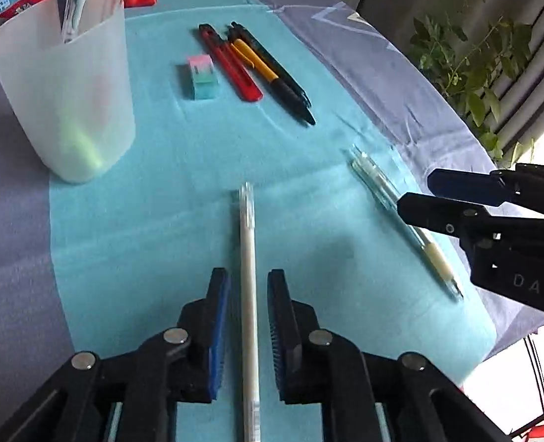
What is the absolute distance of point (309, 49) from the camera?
276mm

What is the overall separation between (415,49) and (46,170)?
64.7 cm

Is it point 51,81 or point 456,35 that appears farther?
point 456,35

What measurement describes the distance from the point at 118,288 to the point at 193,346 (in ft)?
0.264

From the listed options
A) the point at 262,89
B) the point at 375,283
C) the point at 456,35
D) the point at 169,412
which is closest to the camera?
the point at 169,412

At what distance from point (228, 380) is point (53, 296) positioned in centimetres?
9.9

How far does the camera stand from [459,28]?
0.454 metres

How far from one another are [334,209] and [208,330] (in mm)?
126

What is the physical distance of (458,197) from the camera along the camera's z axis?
0.167 m

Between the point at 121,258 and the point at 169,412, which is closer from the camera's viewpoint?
the point at 169,412

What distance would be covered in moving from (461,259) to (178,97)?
24.6 centimetres

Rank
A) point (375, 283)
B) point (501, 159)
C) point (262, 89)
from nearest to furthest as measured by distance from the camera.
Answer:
point (375, 283) → point (262, 89) → point (501, 159)

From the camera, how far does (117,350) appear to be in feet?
0.407

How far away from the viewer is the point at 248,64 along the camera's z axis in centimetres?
24.2

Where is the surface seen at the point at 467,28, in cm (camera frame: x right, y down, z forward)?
(48.6, -45.1, 51.1)

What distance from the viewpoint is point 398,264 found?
0.182m

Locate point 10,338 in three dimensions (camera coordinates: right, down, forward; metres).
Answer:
(-0.135, 0.066, 0.106)

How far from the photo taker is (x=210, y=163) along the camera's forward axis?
185mm

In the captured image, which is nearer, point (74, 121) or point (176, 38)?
point (74, 121)

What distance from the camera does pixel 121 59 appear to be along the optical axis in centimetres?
12.5

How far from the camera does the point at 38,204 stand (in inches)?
5.66

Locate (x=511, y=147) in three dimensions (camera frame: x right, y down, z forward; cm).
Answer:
(61.0, -17.1, 57.5)

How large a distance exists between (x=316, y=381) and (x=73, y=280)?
0.130m
